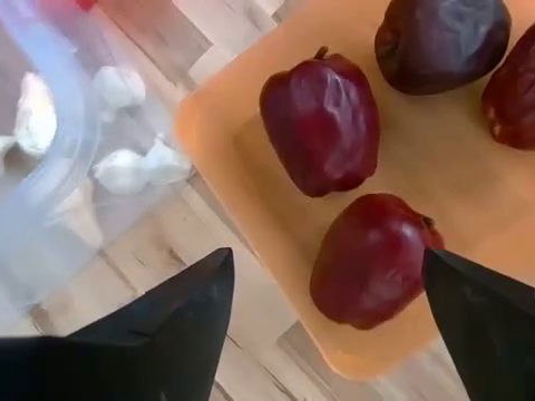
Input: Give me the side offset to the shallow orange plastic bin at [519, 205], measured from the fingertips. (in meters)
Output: Right: 0.135 metres
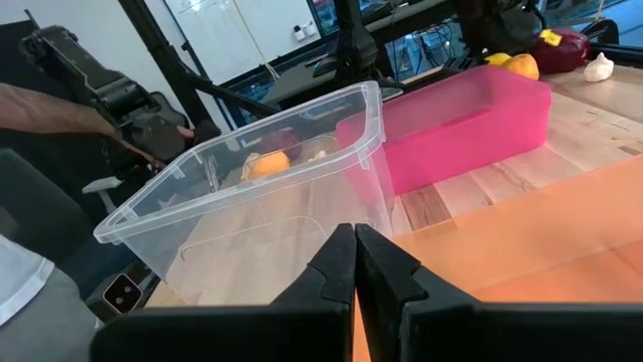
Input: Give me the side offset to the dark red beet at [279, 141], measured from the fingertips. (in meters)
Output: Left: 0.069 metres
